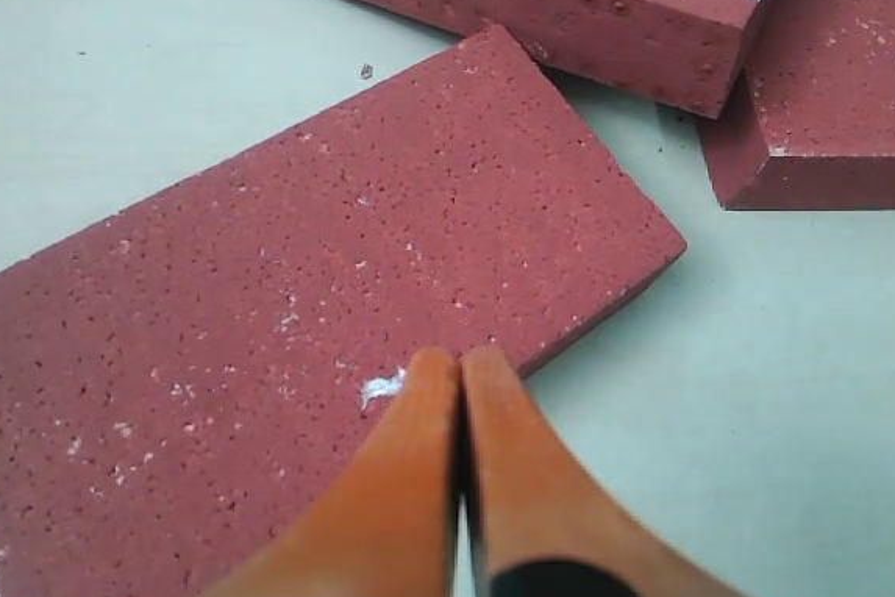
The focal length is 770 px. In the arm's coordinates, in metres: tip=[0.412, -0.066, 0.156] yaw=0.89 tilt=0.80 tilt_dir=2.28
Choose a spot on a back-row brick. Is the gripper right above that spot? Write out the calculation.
Back-row brick: pixel (861, 83)
Spot straight below the gripper: (379, 481)
Gap right in the picture ≈ 0.201 m
Gap up in the picture ≈ 0.165 m
Picture right, in the arm's axes = (cos(yaw), sin(yaw)) = (cos(0.89), sin(0.89)) = (0.629, 0.777)
Picture up, in the arm's axes = (-sin(yaw), cos(yaw)) = (-0.777, 0.629)
Move = gap right × picture right + gap up × picture up = 0.201 × (0.629, 0.777) + 0.165 × (-0.777, 0.629) = (-0.002, 0.260) m
Target = tip + move = (0.412, -0.066) + (-0.002, 0.260) = (0.410, 0.194) m
Length of the move = √((-0.002)² + 0.260²) = 0.260 m
Lined up (within 0.02 m)? 0.260 ≥ 0.02, so no
